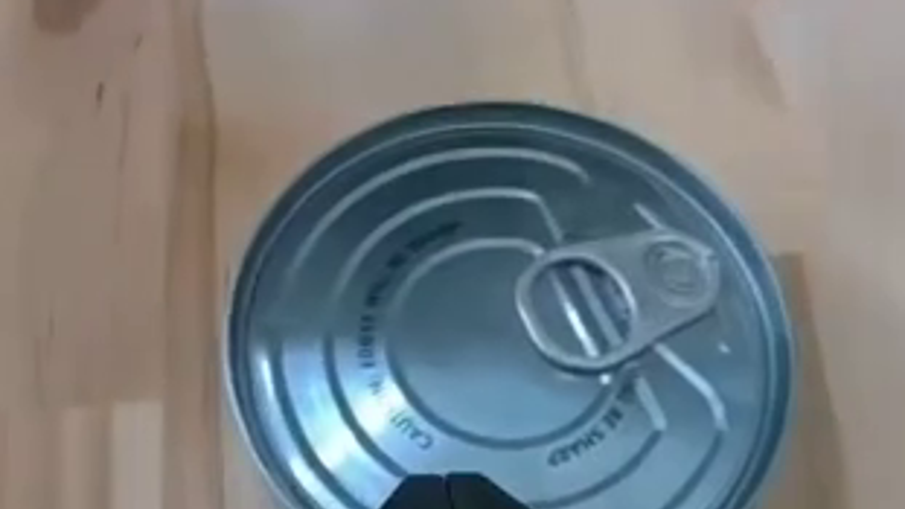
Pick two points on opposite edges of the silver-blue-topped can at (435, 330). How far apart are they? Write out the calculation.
Actual span ≈ 8.6 cm
Edge pixels: (232, 312), (791, 363)
Apparent span = √((791 − 232)² + (363 − 312)²) = 561 px
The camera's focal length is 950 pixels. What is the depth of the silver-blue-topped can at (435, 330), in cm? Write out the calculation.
Depth = focal length × actual span ÷ apparent span = 950 × 8.6 ÷ 561 = 14.6 cm
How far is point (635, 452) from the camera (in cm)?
13.5
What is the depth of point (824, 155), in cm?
19.6
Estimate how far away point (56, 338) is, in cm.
18.1
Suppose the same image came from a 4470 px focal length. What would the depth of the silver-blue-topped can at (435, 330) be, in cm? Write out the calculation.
Depth = focal length × actual span ÷ apparent span = 4470 × 8.6 ÷ 561 = 68.5 cm
